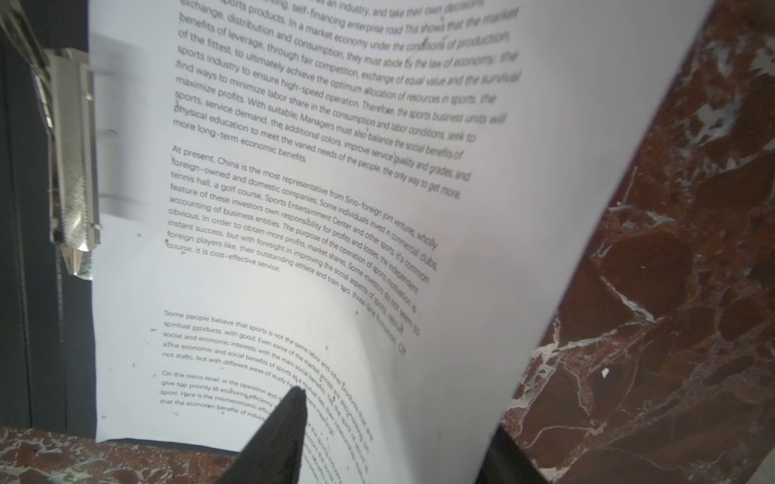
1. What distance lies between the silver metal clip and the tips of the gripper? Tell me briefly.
Looks like 15.4 centimetres.
